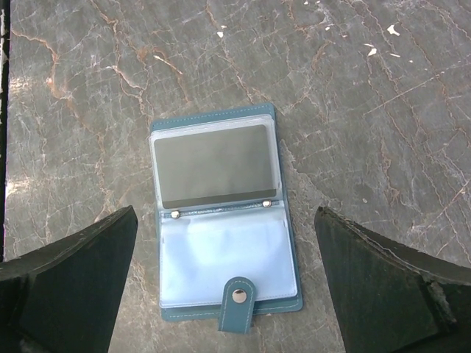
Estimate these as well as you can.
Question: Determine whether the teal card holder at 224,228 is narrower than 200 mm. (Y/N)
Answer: Y

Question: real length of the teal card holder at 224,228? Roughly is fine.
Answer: About 166 mm, I think.

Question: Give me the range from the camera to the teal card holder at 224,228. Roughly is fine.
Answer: The teal card holder at 224,228 sits about 236 mm away.

